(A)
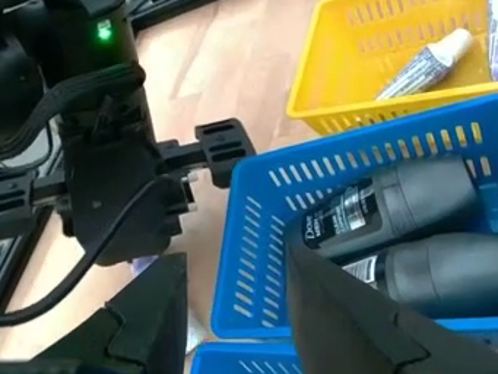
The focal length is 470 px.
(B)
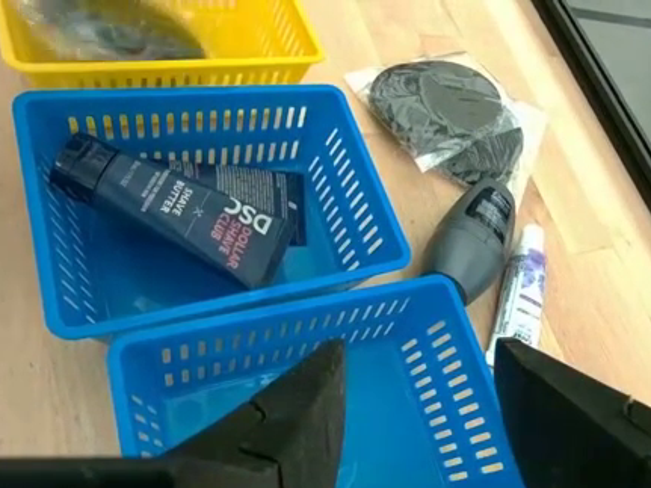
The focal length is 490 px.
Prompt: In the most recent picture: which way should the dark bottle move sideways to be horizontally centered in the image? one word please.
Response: right

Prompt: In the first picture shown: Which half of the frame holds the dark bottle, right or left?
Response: right

